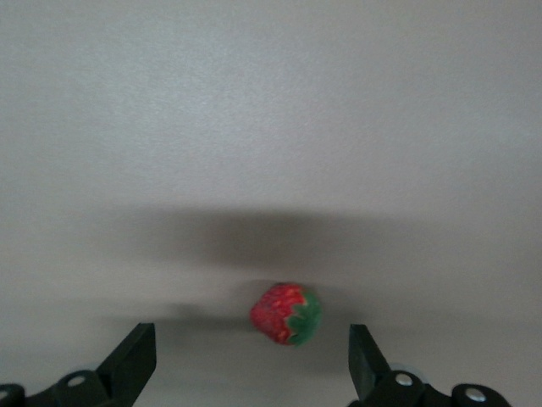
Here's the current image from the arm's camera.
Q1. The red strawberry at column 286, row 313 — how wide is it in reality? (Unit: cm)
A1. Approx. 3.5cm

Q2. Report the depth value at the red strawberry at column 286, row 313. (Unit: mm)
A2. Approx. 174mm

